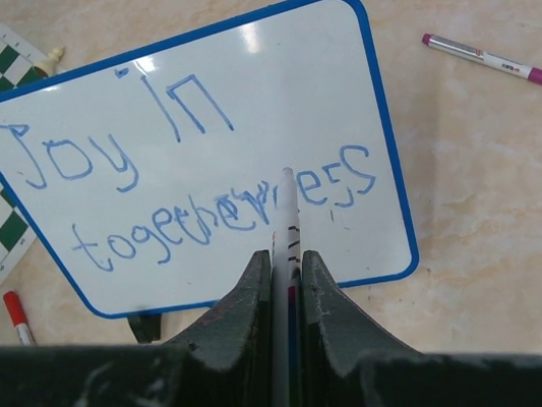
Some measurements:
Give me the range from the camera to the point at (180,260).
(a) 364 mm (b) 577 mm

(a)

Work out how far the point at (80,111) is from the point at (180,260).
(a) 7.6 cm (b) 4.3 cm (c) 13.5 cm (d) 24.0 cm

(c)

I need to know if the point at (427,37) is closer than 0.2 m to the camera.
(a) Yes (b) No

(b)

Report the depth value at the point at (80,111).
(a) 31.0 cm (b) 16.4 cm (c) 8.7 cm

(a)

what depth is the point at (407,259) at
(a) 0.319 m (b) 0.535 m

(a)

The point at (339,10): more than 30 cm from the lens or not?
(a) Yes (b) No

(b)

